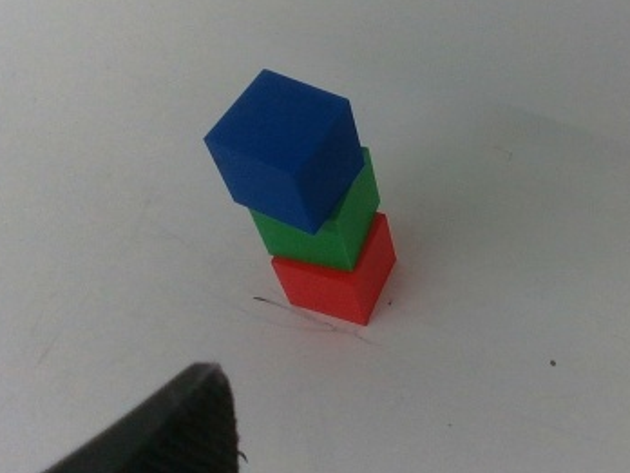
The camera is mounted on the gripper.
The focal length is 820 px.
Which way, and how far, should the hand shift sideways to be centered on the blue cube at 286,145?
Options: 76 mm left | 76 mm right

76 mm left

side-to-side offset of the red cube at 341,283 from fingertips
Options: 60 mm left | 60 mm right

60 mm left

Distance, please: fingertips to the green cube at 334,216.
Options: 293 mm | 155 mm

293 mm

